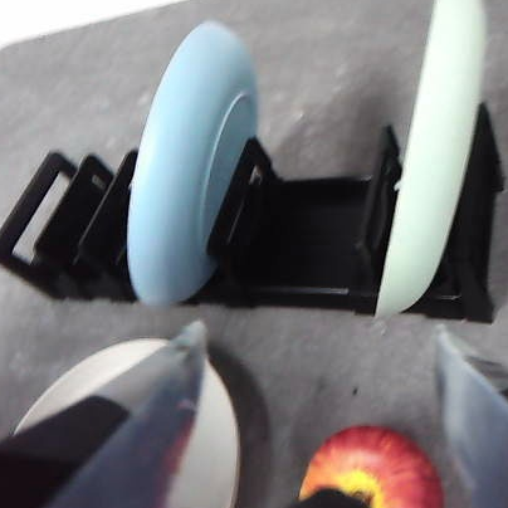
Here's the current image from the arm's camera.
Query: Left or right of the gripper: the apple?
A) right B) left
Result: A) right
Query: Left or right of the gripper: the light blue plate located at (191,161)?
A) left B) right
Result: A) left
Query: From the wrist camera view, how far is the rack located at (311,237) from the fingertips?
A) 59.4 cm B) 32.4 cm
Result: B) 32.4 cm
Query: What's the remaining forward stroke to the apple?
A) 10.1 cm B) 22.0 cm
Result: A) 10.1 cm
Query: What vertical jog, in the end effector's frame, puts the fingertips in line with the apple?
A) 13.7 cm up B) 13.7 cm down
Result: B) 13.7 cm down
